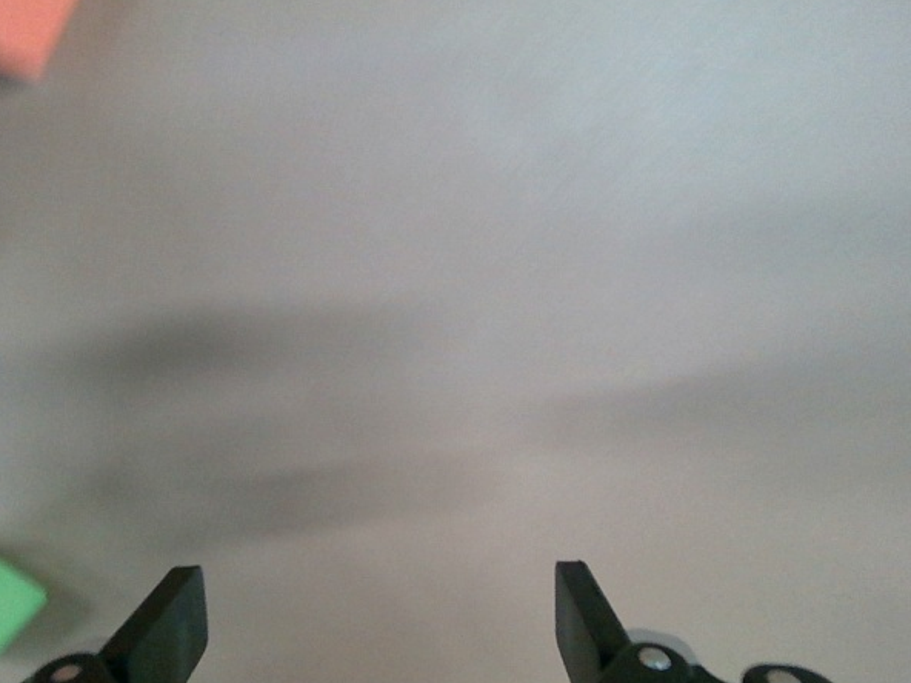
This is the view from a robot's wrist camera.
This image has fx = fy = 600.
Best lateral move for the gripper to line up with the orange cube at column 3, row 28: left.
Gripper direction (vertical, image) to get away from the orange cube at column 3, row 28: down.
